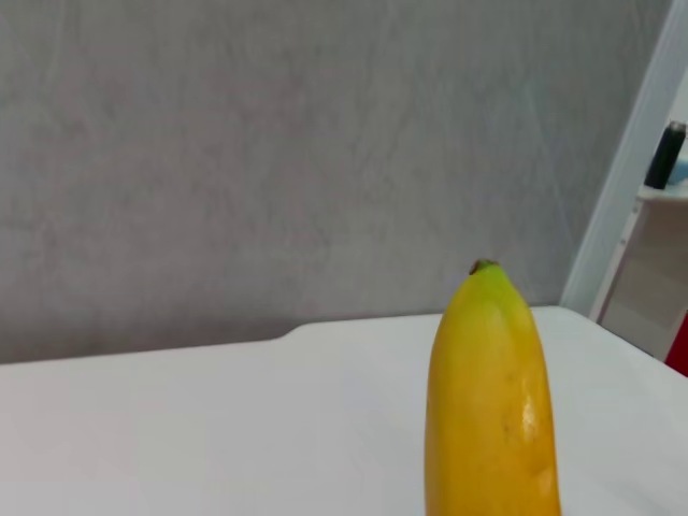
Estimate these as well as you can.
- point [346, 170] depth estimate: 22.1 inches.
- point [397, 333] observed depth: 24.9 inches.
- depth reading for point [280, 231]: 22.2 inches.
- distance point [280, 231] to point [397, 333]: 6.3 inches.
- point [63, 143] distance from viewpoint: 18.0 inches.
